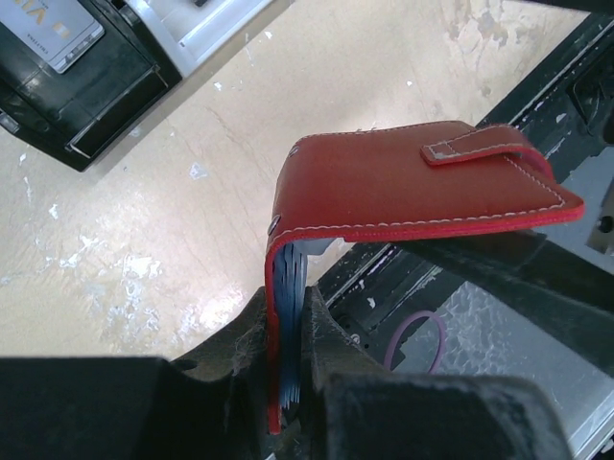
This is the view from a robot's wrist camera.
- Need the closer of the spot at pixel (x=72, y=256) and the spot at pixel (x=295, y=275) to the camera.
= spot at pixel (x=295, y=275)
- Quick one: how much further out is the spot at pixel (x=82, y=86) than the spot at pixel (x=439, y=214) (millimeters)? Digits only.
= 230
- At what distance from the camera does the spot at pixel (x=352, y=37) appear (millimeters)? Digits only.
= 391
